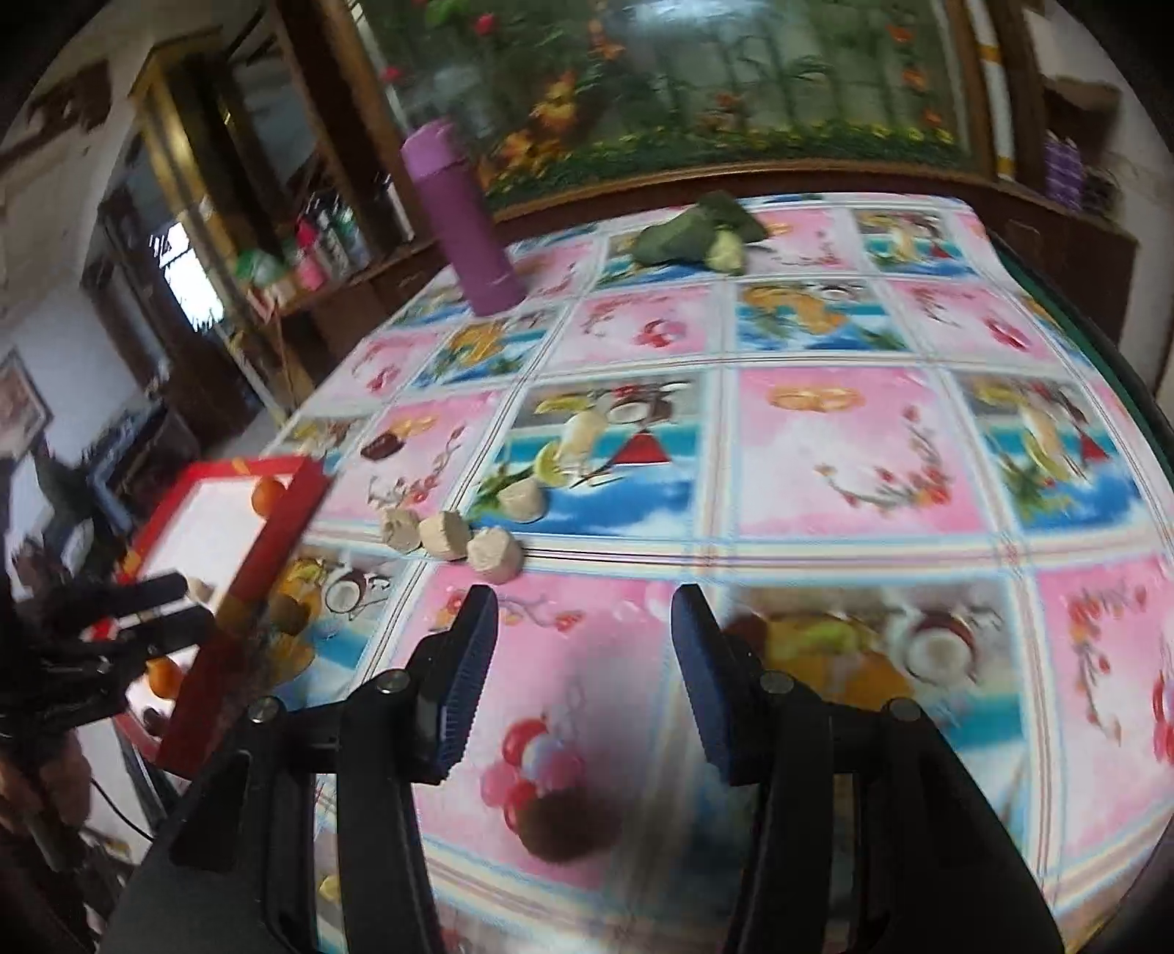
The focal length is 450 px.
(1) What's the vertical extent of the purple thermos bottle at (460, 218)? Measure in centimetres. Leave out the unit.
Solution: 21.2
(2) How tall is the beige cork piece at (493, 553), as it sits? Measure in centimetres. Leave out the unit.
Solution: 1.8
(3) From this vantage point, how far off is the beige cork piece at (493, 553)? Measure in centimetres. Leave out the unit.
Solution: 20.0
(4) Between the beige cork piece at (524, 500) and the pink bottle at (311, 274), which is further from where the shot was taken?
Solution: pink bottle
